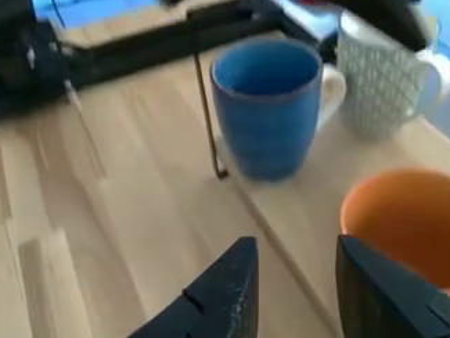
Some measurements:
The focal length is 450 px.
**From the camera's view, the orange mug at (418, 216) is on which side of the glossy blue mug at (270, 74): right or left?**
Right

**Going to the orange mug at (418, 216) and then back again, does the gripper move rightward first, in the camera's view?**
Yes

